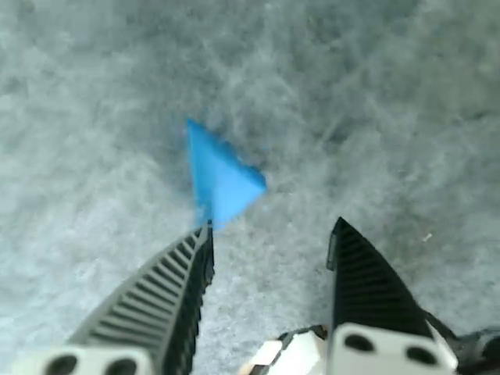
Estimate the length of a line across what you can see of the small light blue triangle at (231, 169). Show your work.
Actual size: about 2.2 cm
Edges: (191, 175), (253, 166)
Apparent size = sqrt((253 - 191)^2 + (175 - 166)^2) = 63 px
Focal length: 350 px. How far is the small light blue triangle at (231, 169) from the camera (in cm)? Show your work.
Depth = focal length * actual size / apparent size = 350 * 2.2 / 63 = 12.2 cm
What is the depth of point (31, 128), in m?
0.106
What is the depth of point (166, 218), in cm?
13.1
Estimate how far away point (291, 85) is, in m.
0.110
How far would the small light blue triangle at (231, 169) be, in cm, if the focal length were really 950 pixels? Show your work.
Depth = focal length * actual size / apparent size = 950 * 2.2 / 63 = 33.2 cm
